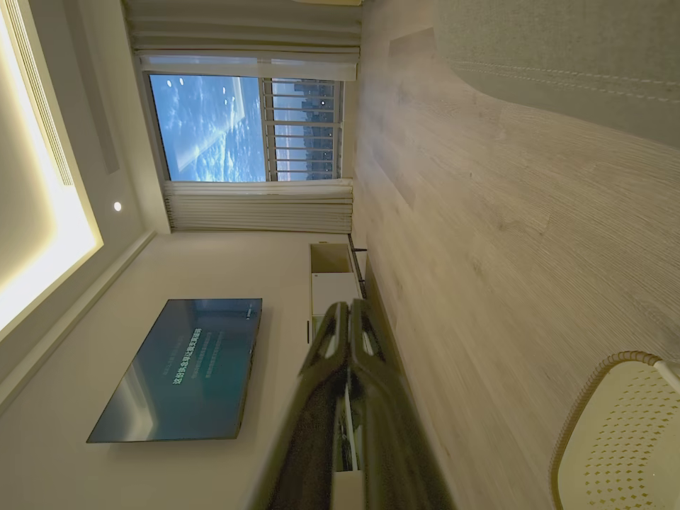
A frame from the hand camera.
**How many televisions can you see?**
I can see one television.

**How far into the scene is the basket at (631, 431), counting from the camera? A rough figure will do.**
I'd say 0.4 meters.

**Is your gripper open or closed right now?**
My gripper is closed, with its fingertips together.

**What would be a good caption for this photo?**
A living room seen sideways

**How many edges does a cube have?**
A cube has twelve edges.

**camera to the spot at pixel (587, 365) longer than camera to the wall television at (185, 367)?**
no

